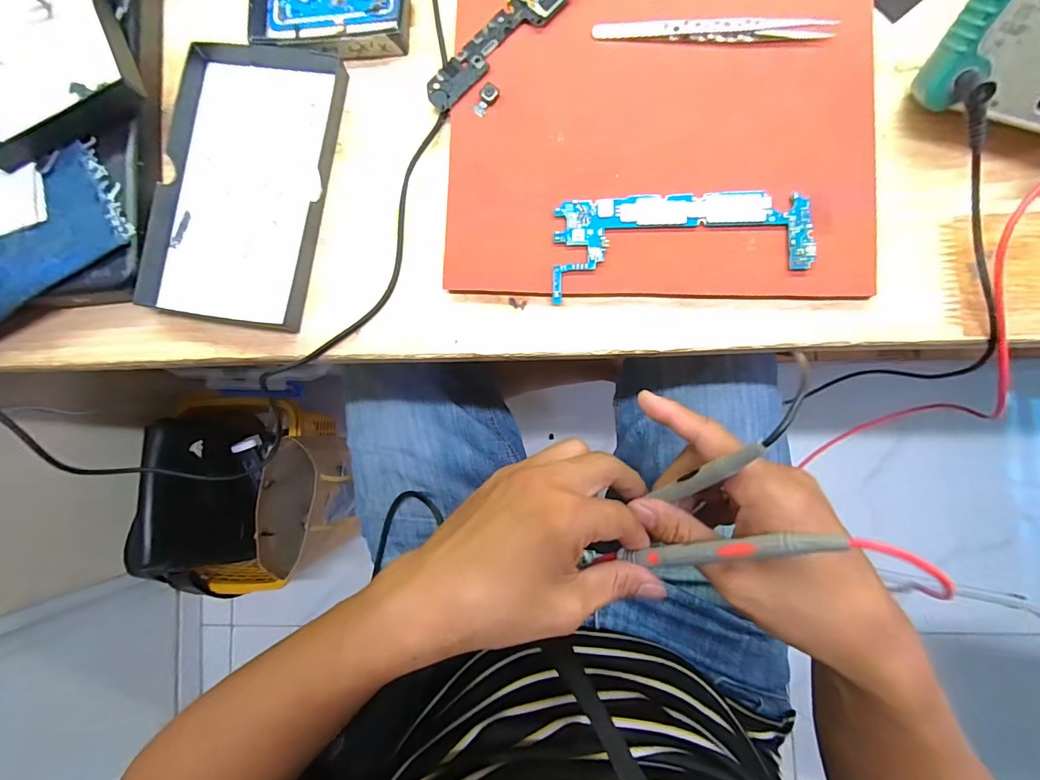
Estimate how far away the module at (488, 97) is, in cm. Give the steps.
Edges: (495, 85), (475, 114)
Actual size across the view: about 2.1 cm
Size in the image = sqrt((495 - 475)^2 + (114 - 85)^2) = 35 px
Focal length: about 440 px
Distance = focal length * actual size / size in the image = 440 * 2.1 / 35 = 26.4 cm
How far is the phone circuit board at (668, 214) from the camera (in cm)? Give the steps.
Edges: (552, 268), (813, 234)
Actual size across the view: about 15.1 cm
Size in the image = sqrt((813 - 552)^2 + (268 - 234)^2) = 263 px
Distance = focal length * actual size / size in the image = 440 * 15.1 / 263 = 25.3 cm
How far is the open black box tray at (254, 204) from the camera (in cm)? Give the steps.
Edges: (269, 47), (214, 320)
Actual size across the view: about 17.7 cm
Size in the image = sqrt((269 - 214)^2 + (320 - 47)^2) = 278 px
Distance = focal length * actual size / size in the image = 440 * 17.7 / 278 = 28.0 cm
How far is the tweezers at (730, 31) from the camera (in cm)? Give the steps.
Edges: (591, 30), (835, 30)
Actual size across the view: about 14.4 cm
Size in the image = 835 - 591 = 244 px
Distance = focal length * actual size / size in the image = 440 * 14.4 / 244 = 26.0 cm
